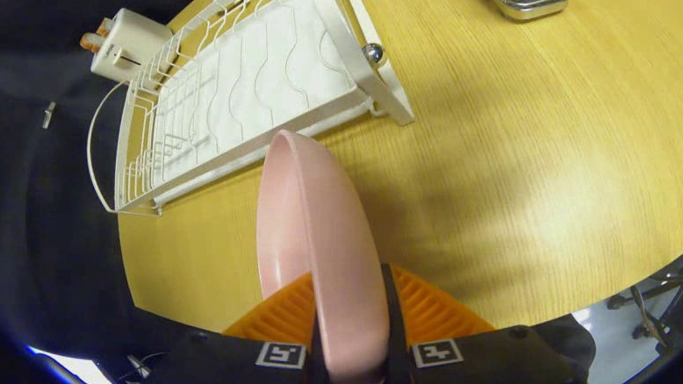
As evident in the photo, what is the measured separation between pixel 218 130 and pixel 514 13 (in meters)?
0.343

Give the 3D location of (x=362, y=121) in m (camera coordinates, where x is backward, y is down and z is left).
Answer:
(-0.230, -0.066, -0.017)

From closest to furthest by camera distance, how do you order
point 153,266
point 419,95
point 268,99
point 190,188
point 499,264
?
point 499,264 < point 419,95 < point 268,99 < point 190,188 < point 153,266

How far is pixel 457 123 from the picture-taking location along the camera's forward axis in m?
0.192

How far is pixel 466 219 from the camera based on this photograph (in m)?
0.183

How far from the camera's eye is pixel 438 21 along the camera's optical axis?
8.05 inches

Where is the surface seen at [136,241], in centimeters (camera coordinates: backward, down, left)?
(-42.4, 11.9, 37.4)

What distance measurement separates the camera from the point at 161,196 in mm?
370

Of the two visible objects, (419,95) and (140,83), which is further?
(140,83)

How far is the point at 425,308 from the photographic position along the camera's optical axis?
3.89 inches

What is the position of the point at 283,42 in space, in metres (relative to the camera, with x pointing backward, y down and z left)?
(-0.279, -0.191, 0.070)

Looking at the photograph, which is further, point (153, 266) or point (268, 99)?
point (153, 266)

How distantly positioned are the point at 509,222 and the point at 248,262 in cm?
24.2

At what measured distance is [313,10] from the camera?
0.850 ft

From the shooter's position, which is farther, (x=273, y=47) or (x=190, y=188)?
(x=190, y=188)

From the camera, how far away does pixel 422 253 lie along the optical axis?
0.195 meters

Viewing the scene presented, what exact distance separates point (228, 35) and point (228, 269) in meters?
0.358

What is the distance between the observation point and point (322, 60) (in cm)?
24.3

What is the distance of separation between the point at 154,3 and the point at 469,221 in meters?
0.876

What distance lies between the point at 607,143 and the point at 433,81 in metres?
0.149

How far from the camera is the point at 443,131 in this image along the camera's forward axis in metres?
0.197

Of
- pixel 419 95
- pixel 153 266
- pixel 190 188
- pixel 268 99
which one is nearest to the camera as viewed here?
pixel 419 95

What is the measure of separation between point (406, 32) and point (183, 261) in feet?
1.342
